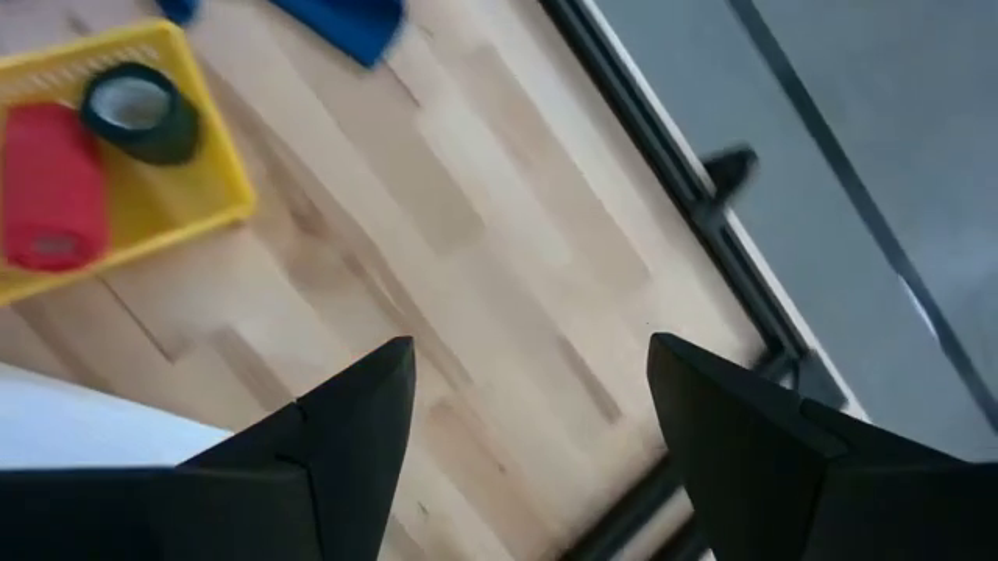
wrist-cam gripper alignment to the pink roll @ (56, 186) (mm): 226 left, 12 up
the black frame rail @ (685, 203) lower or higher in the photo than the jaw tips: higher
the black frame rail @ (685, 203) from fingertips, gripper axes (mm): 150 right, 35 down, 329 forward
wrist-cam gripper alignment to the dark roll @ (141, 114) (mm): 204 left, 43 up
